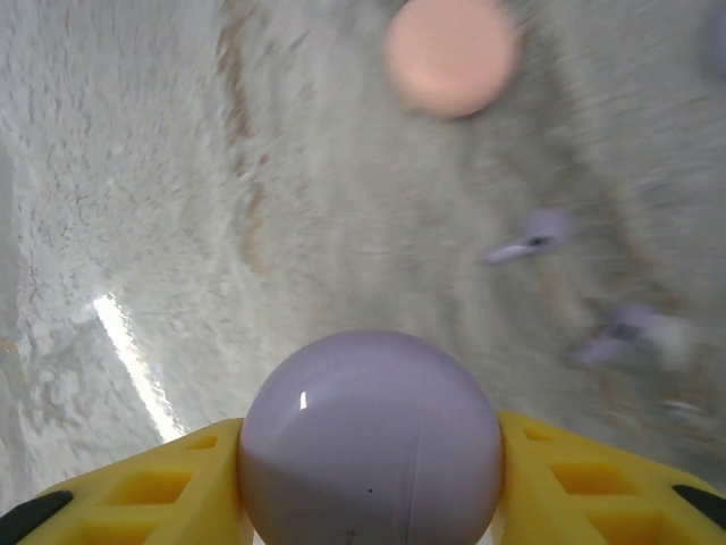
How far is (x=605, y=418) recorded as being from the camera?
0.168 metres

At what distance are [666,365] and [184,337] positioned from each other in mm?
185

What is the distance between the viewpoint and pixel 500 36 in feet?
0.537

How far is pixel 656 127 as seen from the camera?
182 millimetres

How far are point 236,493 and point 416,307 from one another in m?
0.105

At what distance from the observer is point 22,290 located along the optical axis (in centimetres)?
16.4

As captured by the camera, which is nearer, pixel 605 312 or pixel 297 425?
pixel 297 425

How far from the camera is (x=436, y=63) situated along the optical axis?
0.528ft

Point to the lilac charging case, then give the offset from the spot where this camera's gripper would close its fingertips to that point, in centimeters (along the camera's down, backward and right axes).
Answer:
(369, 449), offset (-0.6, 2.0, 0.0)

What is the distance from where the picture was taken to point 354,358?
7.7 centimetres

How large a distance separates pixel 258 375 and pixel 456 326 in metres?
0.077

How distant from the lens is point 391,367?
7.5cm

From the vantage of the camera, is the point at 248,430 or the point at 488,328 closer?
the point at 248,430

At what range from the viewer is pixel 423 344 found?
82mm

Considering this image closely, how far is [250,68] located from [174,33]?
0.113ft

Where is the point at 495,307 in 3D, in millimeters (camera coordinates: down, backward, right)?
(13, -171, 50)

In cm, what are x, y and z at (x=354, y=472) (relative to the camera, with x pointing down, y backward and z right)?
(3.4, -7.4, -0.2)
